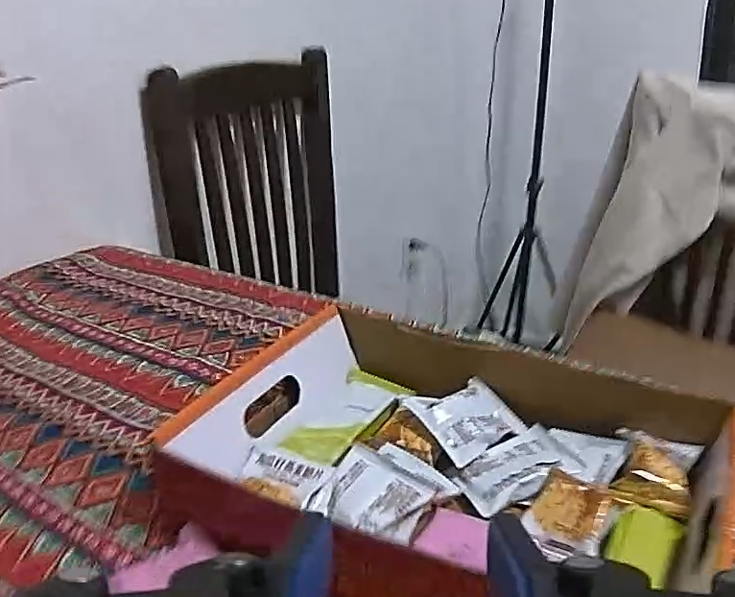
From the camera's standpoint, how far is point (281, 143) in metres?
1.18

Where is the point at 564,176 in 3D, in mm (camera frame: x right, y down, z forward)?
(504, -322, 1779)

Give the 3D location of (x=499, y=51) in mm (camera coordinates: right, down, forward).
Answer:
(319, -619, 1682)

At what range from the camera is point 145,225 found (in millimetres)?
995

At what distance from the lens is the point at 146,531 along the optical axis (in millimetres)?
427

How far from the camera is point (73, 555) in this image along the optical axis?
0.40m

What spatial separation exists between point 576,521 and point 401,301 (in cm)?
130.1

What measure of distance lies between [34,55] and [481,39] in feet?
3.92

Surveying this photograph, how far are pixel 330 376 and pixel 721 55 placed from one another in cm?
159.4

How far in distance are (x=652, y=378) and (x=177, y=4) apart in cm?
91.2

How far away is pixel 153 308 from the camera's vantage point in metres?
0.74

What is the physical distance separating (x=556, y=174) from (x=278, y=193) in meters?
0.87

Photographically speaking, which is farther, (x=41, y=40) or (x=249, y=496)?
(x=41, y=40)

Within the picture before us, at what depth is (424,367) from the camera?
1.820ft

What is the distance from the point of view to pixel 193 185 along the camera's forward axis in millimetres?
990

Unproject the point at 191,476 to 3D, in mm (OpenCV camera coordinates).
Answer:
(-101, 99, 387)

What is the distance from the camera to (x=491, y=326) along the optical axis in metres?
2.04

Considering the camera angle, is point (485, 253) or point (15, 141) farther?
point (485, 253)

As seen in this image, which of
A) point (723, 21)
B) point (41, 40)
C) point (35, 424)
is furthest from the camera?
point (723, 21)

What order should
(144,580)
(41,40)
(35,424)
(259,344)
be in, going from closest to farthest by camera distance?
(144,580) → (35,424) → (259,344) → (41,40)

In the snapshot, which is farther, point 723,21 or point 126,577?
point 723,21

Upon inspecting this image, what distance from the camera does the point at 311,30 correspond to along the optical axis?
1193mm

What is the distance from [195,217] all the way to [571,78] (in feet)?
3.62
